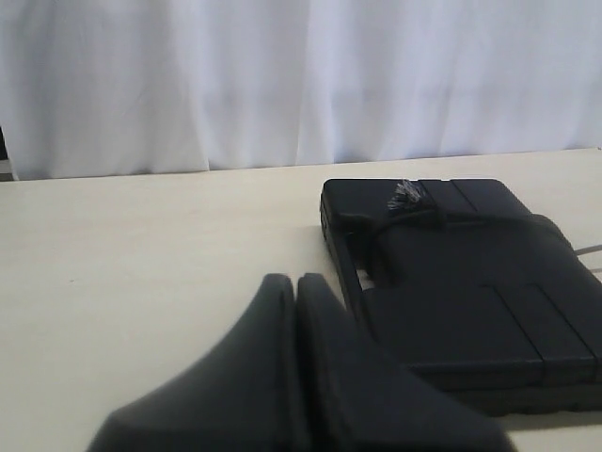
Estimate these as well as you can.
Tell me the distance between the camera and point column 123, row 107. Answer in centimetres.
61.1
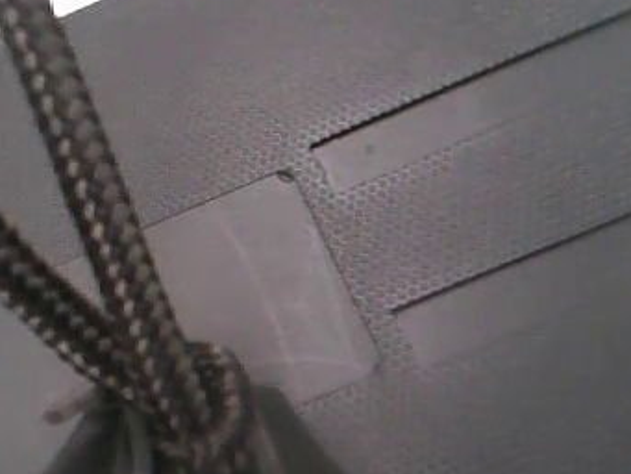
Tell me the distance between the camera and point column 104, row 350. Answer in centimetres.
10.6
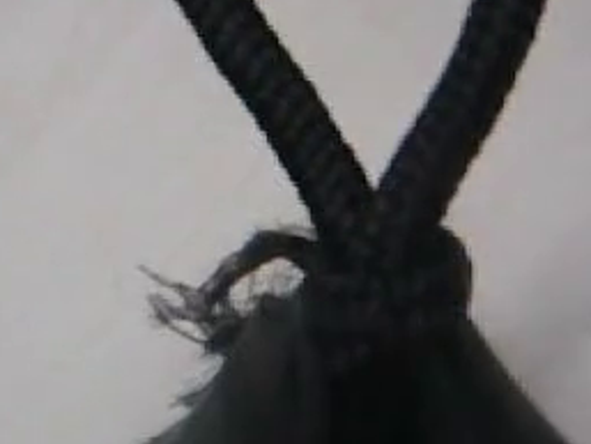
Tell me the distance between the camera and point column 419, row 180. Answer in centimetres.
11.2
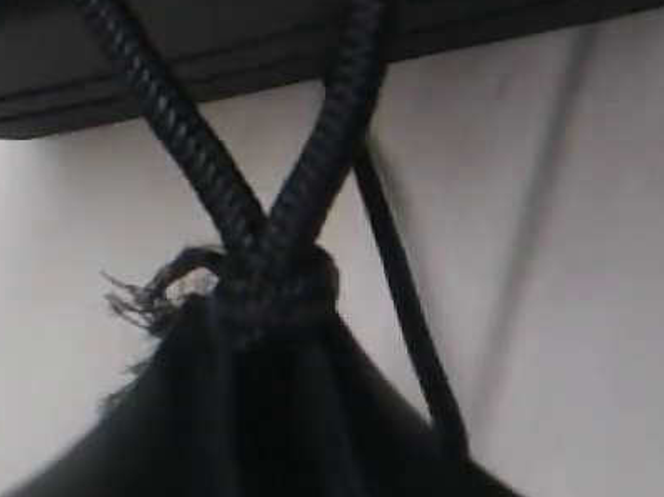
Tell me the distance between the camera and point column 222, row 361. Answer in centimetres.
9.7
